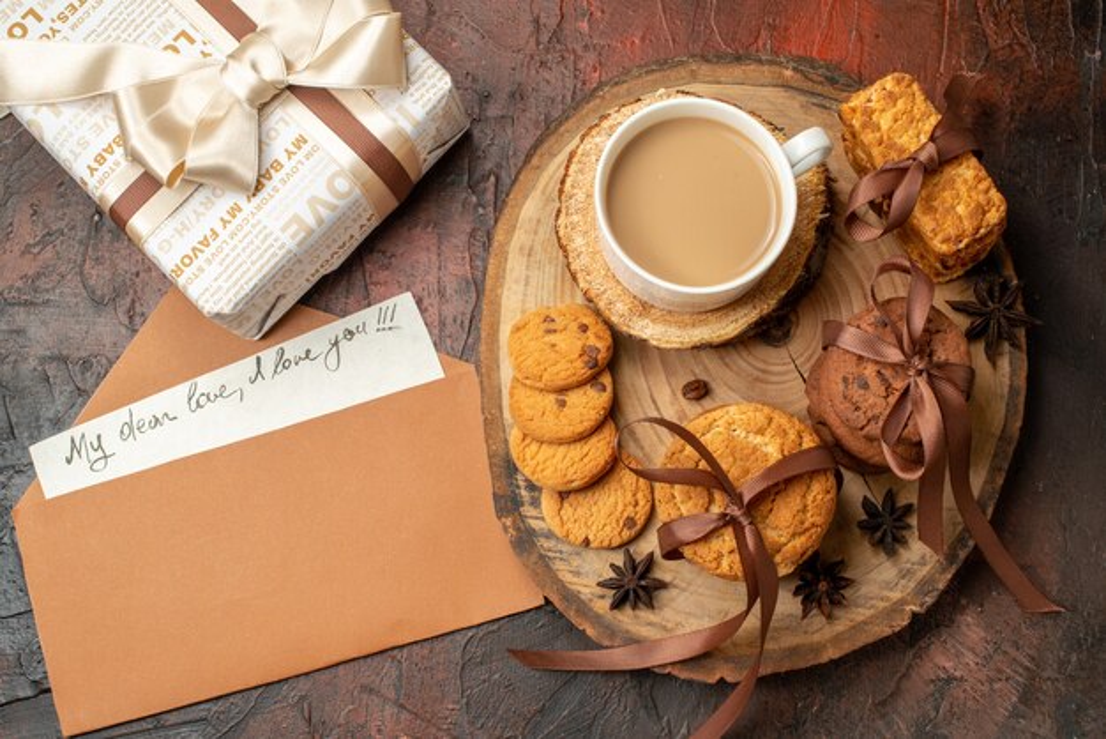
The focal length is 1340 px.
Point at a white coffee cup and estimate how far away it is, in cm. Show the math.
Location: (781, 168)
Edge pixels: (624, 283), (811, 128)
Span in pixels = sqrt((811 - 624)^2 + (283 - 128)^2) = 243 px
Physical span: about 10.5 cm
Depth = focal length * physical span / span in pixels = 1340 * 10.5 / 243 = 57.9 cm
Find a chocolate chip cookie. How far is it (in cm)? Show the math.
Location: (873, 388)
Edge pixels: (829, 446), (931, 310)
Span in pixels = sqrt((931 - 829)^2 + (446 - 310)^2) = 170 px
Physical span: about 7.6 cm
Depth = focal length * physical span / span in pixels = 1340 * 7.6 / 170 = 59.9 cm
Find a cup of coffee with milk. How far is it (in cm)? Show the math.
Location: (698, 200)
Edge pixels: (613, 271), (817, 128)
Span in pixels = sqrt((817 - 613)^2 + (271 - 128)^2) = 249 px
Physical span: about 11.0 cm
Depth = focal length * physical span / span in pixels = 1340 * 11.0 / 249 = 59.2 cm
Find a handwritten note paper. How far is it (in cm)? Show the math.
Location: (249, 396)
Edge pixels: (37, 471), (426, 333)
Span in pixels = sqrt((426 - 37)^2 + (471 - 333)^2) = 413 px
Physical span: about 21.3 cm
Depth = focal length * physical span / span in pixels = 1340 * 21.3 / 413 = 69.1 cm
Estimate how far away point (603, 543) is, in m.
0.640
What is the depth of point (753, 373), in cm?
64.7
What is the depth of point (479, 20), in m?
0.708
